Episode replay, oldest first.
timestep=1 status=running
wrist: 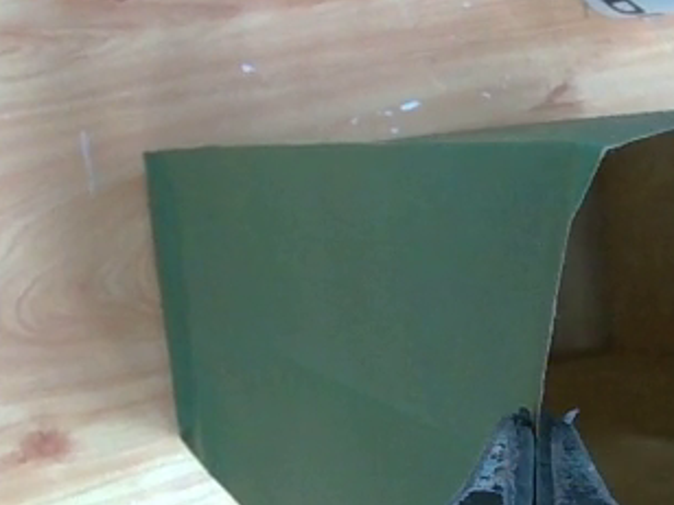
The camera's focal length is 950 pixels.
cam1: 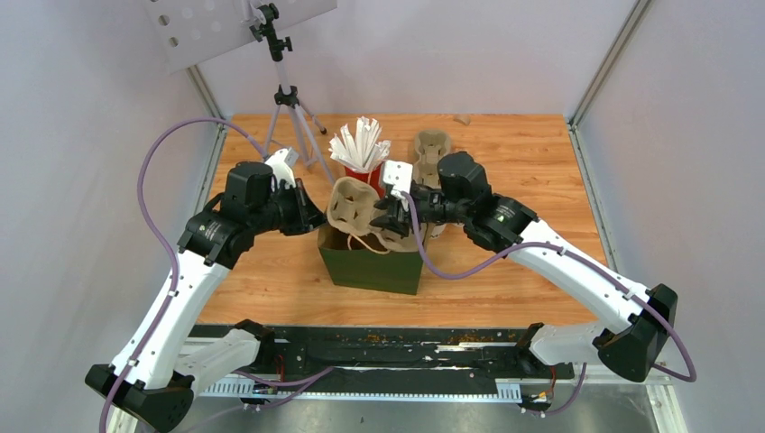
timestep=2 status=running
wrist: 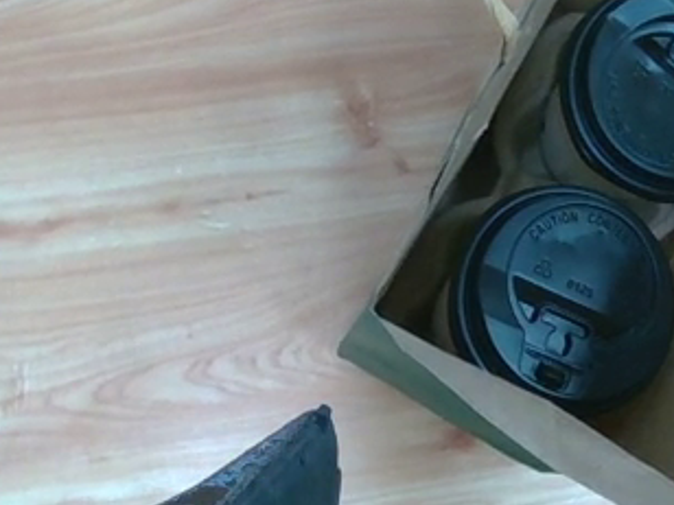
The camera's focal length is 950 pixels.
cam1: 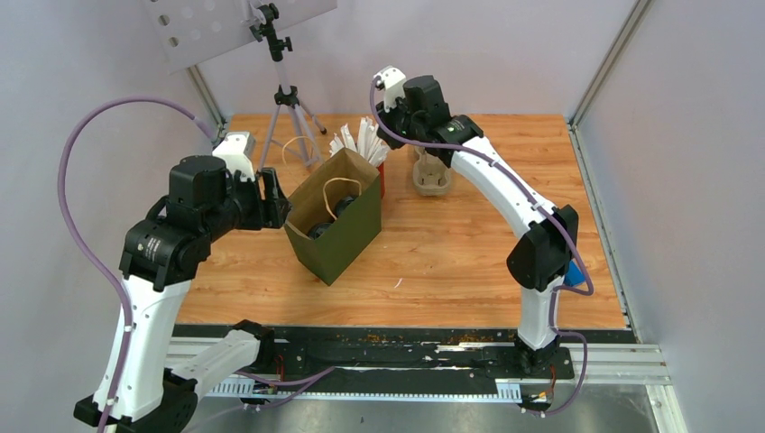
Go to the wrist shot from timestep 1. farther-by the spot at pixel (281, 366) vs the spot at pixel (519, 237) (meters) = 0.12
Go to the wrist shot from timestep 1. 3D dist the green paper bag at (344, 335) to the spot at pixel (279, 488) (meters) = 0.07
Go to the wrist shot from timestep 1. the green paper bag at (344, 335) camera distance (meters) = 0.21
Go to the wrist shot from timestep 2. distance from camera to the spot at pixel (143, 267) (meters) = 0.49
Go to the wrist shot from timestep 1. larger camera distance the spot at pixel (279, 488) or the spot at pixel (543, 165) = spot at pixel (279, 488)
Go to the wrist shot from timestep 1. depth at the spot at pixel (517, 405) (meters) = 0.14
